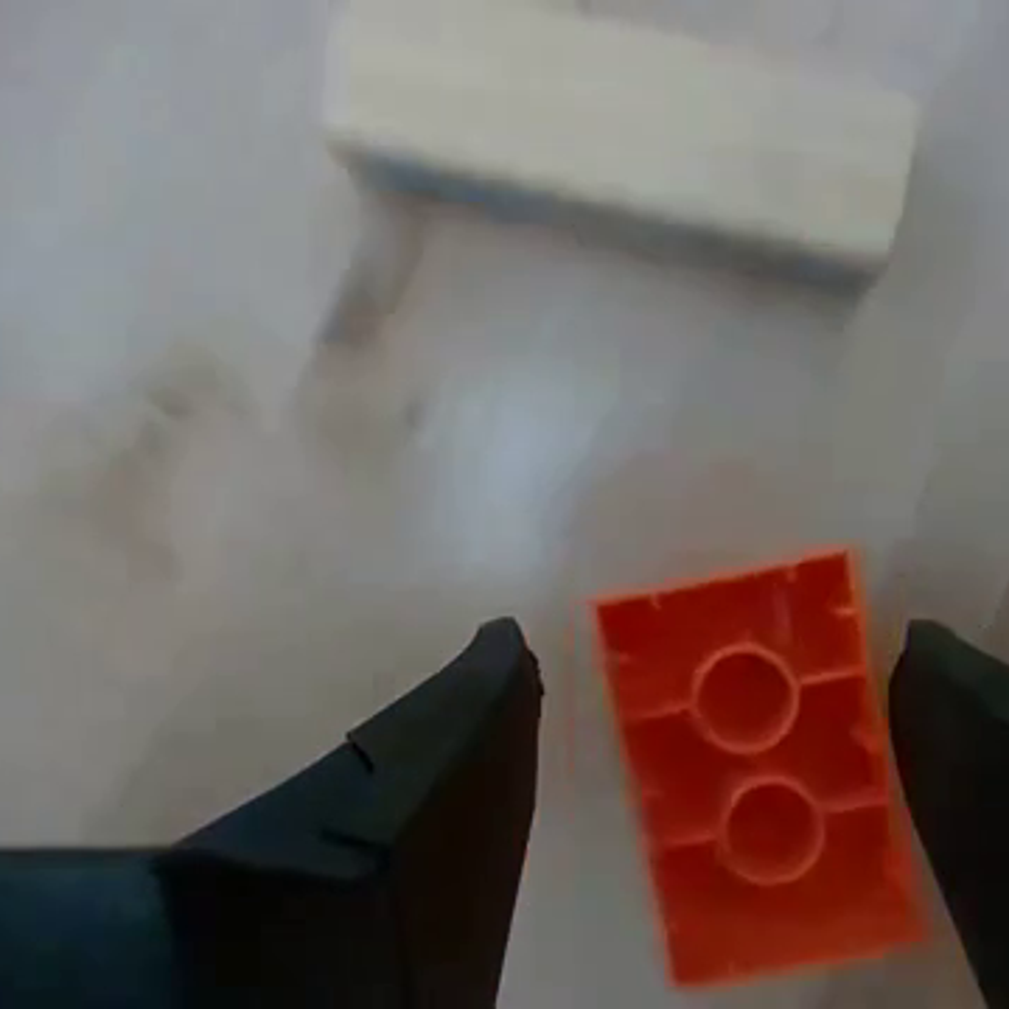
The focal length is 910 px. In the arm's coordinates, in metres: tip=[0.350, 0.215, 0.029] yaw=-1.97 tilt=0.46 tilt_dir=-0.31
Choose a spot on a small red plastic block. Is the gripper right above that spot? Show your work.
Small red plastic block: pixel (735, 654)
Going straight down, the gripper lands at: (711, 670)
Offset right in the image ~ 0.002 m
Offset up in the image ~ 0.002 m
Image right, in the arm's axes = (cos(yaw), sin(yaw)) = (cos(-1.97), sin(-1.97)) = (-0.389, -0.921)
Image up, in the arm's axes = (-sin(yaw), cos(yaw)) = (0.921, -0.389)
Move = offset right * image right + offset up * image up = 0.002 * (-0.389, -0.921) + 0.002 * (0.921, -0.389) = (0.001, -0.003) m
Goal = tip + move = (0.350, 0.215) + (0.001, -0.003) = (0.351, 0.212) m
Length of the move = sqrt(0.001**2 + (-0.003)**2) = 0.003 m
Lined up (within 0.02 m)? 0.003 < 0.02, so yes
